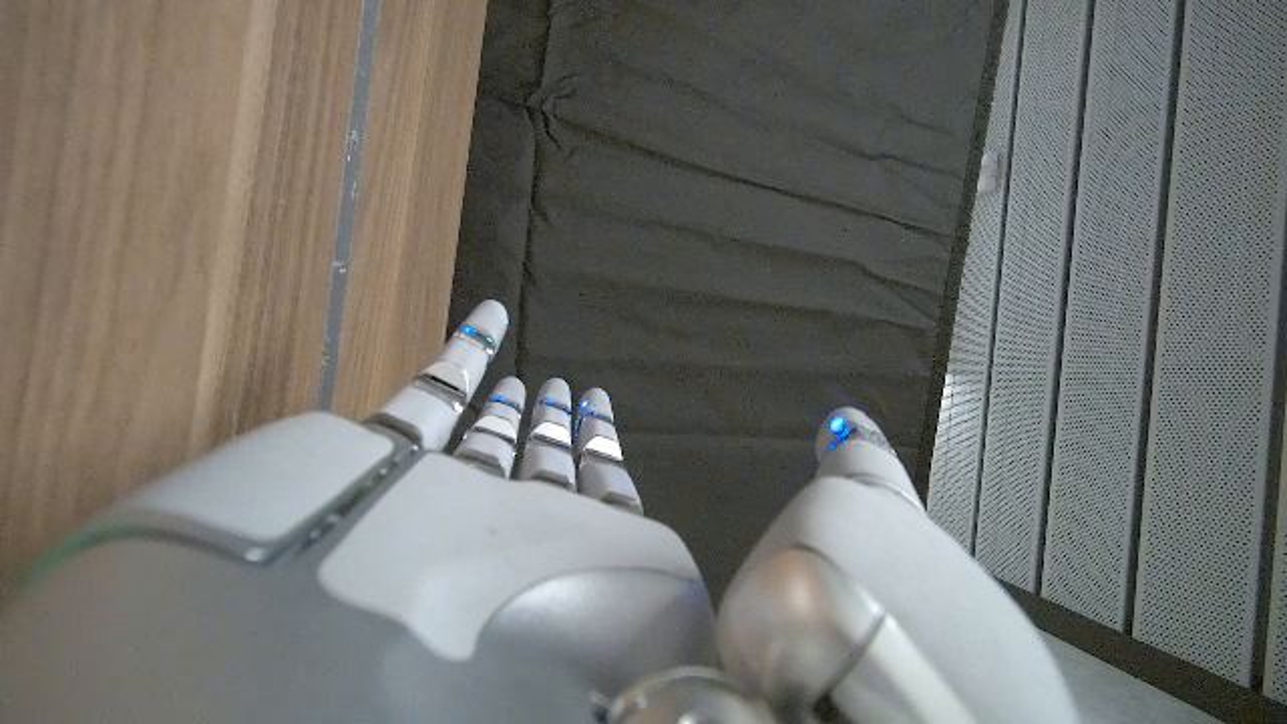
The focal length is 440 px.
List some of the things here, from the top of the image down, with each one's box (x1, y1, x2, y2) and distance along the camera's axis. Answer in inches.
1. perforated metal panel: [1042, 0, 1178, 629], 45.6 in
2. perforated metal panel: [975, 0, 1088, 591], 53.2 in
3. black fabric sheet: [452, 0, 1003, 595], 27.6 in
4. perforated metal panel: [927, 0, 1024, 549], 60.4 in
5. wooden panel: [334, 0, 487, 416], 12.9 in

